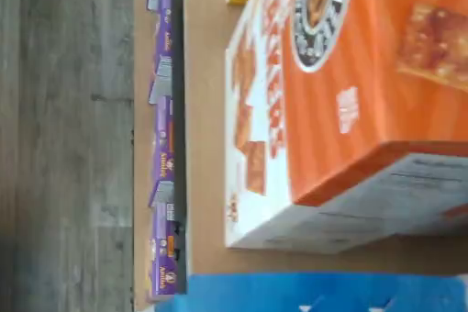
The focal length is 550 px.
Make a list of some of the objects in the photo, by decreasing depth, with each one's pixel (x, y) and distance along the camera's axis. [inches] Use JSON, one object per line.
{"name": "small purple box", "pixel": [162, 191], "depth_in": 35.3}
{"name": "small purple box", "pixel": [163, 277], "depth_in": 31.5}

